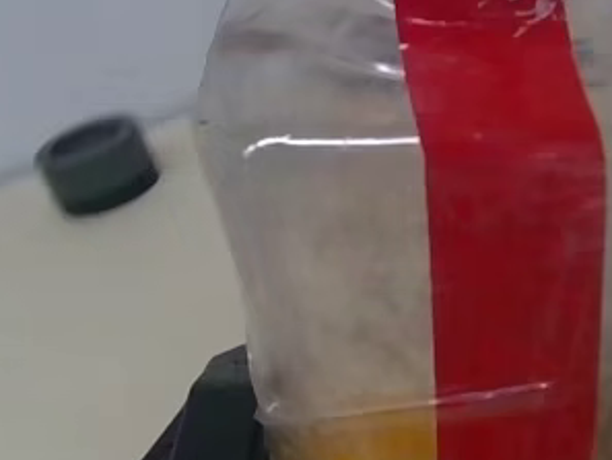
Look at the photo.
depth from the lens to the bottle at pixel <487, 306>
5.9 centimetres
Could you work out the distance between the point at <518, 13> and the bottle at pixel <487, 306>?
2.4 centimetres
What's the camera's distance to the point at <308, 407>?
6.7 centimetres
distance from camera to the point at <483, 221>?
5.7 centimetres
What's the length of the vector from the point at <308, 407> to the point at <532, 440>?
1.8 centimetres
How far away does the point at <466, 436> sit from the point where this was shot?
6.2 centimetres
